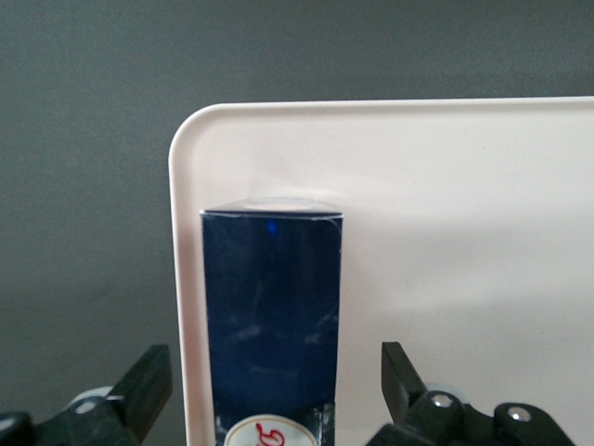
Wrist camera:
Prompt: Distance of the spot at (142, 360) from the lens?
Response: Roughly 13.1 centimetres.

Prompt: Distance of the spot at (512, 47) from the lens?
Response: Roughly 21.9 centimetres.

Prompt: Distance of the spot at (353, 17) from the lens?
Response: Roughly 21.6 centimetres.

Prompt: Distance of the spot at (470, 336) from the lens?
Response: Roughly 23.6 centimetres.

